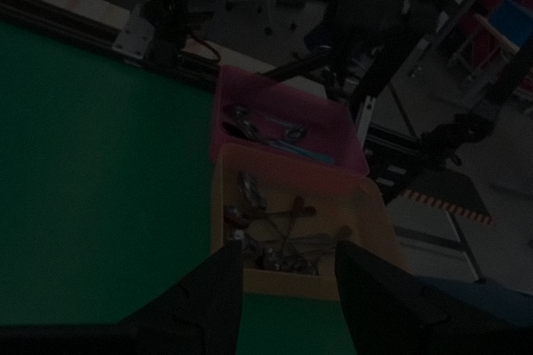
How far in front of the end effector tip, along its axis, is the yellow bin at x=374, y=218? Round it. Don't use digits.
Fifteen inches
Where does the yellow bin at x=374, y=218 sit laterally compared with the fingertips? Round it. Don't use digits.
Six inches to the right
